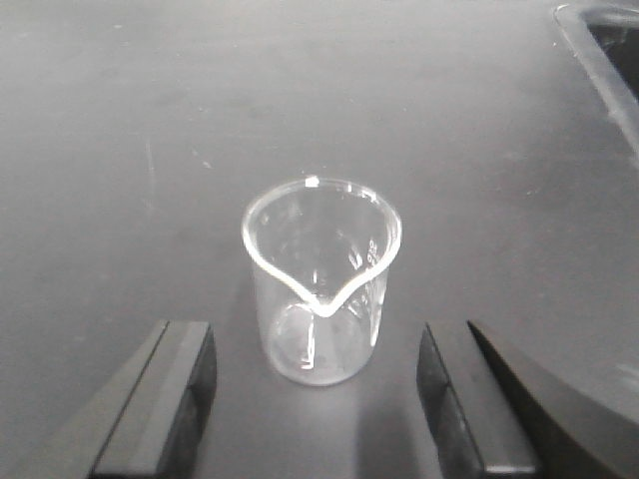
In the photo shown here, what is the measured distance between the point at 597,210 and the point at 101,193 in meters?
0.253

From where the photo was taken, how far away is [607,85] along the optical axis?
13.82 inches

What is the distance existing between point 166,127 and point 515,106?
226mm

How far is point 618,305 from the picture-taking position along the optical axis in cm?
20.8

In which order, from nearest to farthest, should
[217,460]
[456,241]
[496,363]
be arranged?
1. [496,363]
2. [217,460]
3. [456,241]

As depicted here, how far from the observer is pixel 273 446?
163 millimetres

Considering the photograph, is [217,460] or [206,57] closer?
[217,460]

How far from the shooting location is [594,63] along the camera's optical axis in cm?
37.6

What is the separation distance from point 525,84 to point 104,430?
35.2 centimetres

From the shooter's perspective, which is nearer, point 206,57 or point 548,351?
point 548,351

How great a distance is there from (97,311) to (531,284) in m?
0.182

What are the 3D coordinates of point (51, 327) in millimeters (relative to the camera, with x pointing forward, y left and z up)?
(196, 104, -41)

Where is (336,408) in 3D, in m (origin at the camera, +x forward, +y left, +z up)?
(0.173, -0.007, -0.065)

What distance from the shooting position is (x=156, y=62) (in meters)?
0.369

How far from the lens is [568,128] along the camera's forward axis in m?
0.309

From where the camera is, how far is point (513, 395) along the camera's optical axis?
0.087 metres

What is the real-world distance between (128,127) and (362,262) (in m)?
0.175

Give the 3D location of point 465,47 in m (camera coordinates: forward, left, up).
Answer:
(0.396, -0.118, 0.139)

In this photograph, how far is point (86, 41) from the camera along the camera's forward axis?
0.394 meters

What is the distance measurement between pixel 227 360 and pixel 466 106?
0.765 feet

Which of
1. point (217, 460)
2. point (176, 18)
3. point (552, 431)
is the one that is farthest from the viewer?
point (176, 18)

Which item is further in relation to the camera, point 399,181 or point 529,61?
point 529,61

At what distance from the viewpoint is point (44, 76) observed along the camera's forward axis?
13.76 inches
